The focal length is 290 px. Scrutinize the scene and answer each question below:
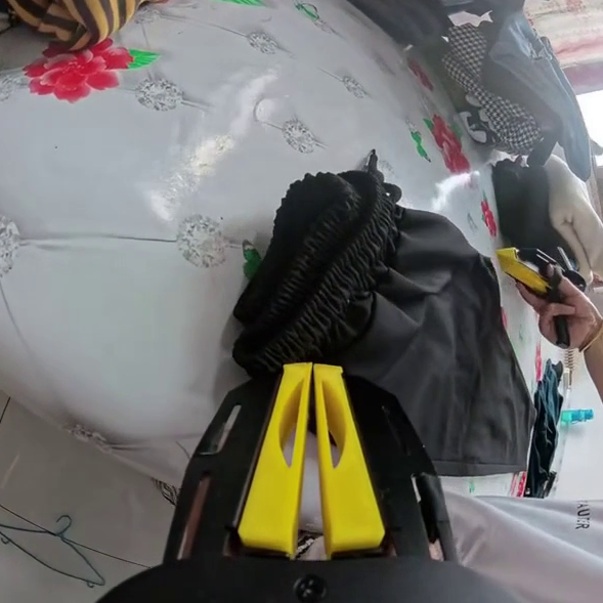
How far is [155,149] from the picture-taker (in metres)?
0.164

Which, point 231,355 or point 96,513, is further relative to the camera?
point 96,513

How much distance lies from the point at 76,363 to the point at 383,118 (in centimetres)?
40.9

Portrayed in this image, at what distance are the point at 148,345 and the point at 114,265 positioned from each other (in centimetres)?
4.8

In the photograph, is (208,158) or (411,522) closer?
(411,522)

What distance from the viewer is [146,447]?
0.460 feet

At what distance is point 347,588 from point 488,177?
0.815 metres

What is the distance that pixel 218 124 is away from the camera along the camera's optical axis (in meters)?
0.197

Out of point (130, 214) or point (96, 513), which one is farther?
point (96, 513)

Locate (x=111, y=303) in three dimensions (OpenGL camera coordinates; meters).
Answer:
(-0.102, 0.003, -0.137)

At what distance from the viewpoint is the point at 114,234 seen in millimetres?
142

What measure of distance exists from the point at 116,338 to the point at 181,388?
0.153ft

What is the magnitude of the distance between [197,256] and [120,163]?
79 mm

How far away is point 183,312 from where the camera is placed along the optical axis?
0.160m

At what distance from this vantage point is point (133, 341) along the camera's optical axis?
0.141 metres

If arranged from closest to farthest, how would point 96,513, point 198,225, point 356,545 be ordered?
point 356,545 < point 198,225 < point 96,513

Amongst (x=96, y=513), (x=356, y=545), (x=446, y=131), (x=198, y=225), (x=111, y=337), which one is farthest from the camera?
(x=96, y=513)

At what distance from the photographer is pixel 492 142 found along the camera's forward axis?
21.82 inches

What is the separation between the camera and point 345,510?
57mm

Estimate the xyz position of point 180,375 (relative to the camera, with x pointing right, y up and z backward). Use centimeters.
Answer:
(-7.0, -4.0, -15.3)

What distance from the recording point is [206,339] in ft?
0.541

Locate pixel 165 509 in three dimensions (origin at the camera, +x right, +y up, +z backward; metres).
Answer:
(-0.505, -0.703, -0.773)

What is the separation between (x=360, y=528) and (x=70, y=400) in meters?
0.157
